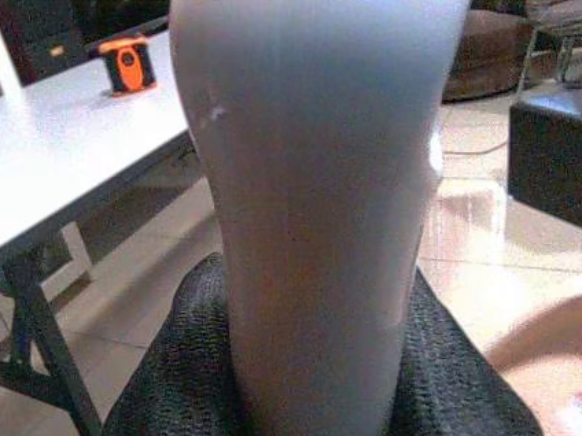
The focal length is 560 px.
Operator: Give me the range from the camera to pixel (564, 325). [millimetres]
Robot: 523 millimetres
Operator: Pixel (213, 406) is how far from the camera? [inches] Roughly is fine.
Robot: 2 inches
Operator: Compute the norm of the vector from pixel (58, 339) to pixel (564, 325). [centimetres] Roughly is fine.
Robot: 49 centimetres
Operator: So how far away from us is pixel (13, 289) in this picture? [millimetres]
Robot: 502 millimetres
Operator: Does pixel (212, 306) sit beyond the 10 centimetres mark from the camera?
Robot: No
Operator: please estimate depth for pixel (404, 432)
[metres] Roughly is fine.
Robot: 0.06 metres
